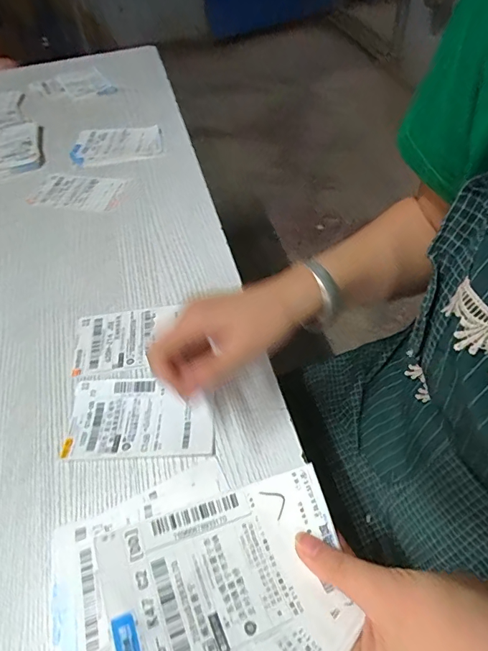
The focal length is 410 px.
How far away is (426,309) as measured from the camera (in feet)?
0.956

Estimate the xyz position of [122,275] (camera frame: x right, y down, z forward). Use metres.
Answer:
(-0.141, -0.058, 0.475)

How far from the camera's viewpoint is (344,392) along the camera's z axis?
47.5cm

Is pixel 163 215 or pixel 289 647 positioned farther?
pixel 163 215

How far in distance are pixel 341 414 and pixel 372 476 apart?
73mm

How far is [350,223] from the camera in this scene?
4.968 ft

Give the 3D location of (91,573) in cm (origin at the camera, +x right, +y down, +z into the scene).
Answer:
(-11.0, 17.9, 29.7)

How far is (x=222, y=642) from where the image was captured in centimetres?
19.5

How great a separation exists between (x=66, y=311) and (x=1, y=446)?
0.495ft

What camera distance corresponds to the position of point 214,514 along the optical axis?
0.238m

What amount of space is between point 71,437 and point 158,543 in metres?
0.176

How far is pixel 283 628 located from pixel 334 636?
0.089 ft

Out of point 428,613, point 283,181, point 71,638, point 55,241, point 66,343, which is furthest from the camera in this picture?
point 283,181

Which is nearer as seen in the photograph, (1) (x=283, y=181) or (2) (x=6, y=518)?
(2) (x=6, y=518)

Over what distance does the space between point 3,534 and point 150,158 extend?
517mm

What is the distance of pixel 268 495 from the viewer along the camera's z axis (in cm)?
25.0

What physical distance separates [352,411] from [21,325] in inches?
14.63

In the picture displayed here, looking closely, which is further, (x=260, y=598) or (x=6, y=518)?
(x=6, y=518)

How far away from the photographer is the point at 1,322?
44.3 cm

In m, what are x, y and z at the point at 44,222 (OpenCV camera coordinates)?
(-0.264, -0.136, 0.543)

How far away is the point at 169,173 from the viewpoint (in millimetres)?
599

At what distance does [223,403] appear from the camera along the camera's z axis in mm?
369

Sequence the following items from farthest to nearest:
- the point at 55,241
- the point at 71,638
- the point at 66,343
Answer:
the point at 55,241, the point at 66,343, the point at 71,638
